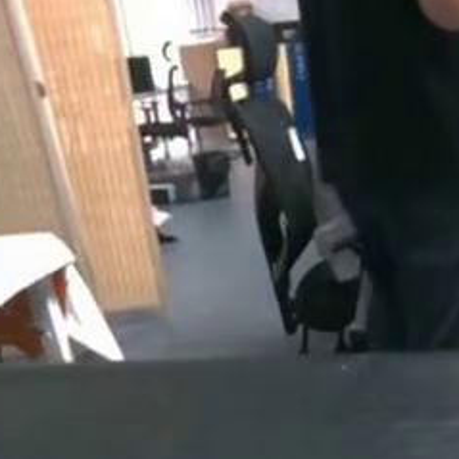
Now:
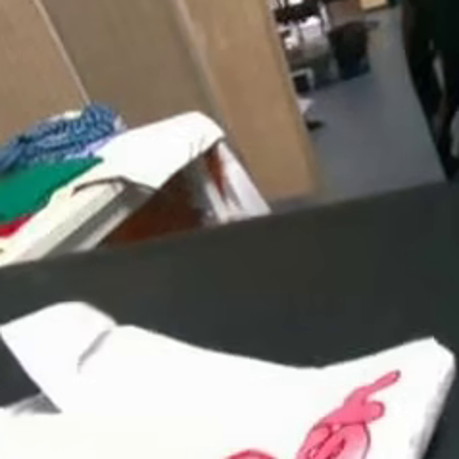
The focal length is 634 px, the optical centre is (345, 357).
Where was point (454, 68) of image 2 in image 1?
[296, 227]
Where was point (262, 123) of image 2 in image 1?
[114, 232]
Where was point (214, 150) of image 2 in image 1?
[61, 272]
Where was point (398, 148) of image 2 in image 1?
[245, 275]
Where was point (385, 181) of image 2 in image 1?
[228, 304]
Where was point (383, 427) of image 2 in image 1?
out of view
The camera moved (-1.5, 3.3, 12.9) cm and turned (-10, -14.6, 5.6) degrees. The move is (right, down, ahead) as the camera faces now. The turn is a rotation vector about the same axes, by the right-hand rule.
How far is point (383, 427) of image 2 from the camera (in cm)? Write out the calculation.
Match in image 1: out of view, so can't triangulate
Depth by eye: about 26.3 cm
